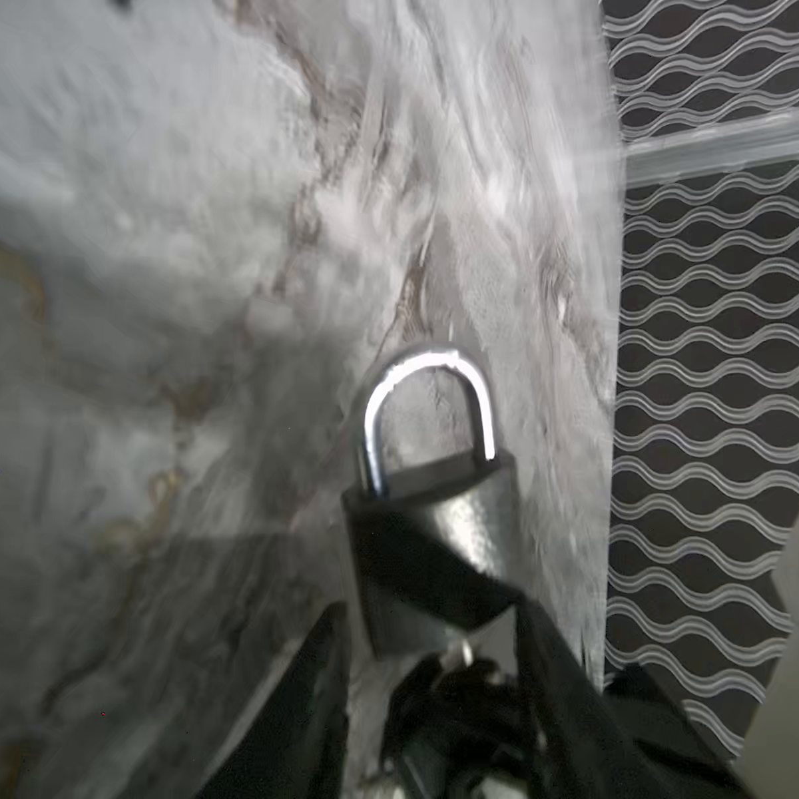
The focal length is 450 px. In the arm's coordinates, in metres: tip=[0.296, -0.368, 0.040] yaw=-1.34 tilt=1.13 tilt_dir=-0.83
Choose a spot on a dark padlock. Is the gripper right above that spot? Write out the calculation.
Dark padlock: pixel (448, 501)
Where the gripper would land: (320, 598)
Offset right in the image ≈ -0.010 m, after correcting for the viewing angle (in raw pixels, the point is right of the landing spot)
Offset up in the image ≈ 0.029 m
Image right, in the arm's axes = (cos(yaw), sin(yaw)) = (cos(-1.34), sin(-1.34)) = (0.229, -0.973)
Image up, in the arm's axes = (-sin(yaw), cos(yaw)) = (0.973, 0.229)
Move = offset right · image right + offset up · image up = -0.010 · (0.229, -0.973) + 0.029 · (0.973, 0.229) = (0.026, 0.016) m
Target = tip + move = (0.296, -0.368) + (0.026, 0.016) = (0.322, -0.352) m
Distance to move = √(0.026² + 0.016²) = 0.031 m
Lined up (within 0.02 m)? 0.031 ≥ 0.02, so no
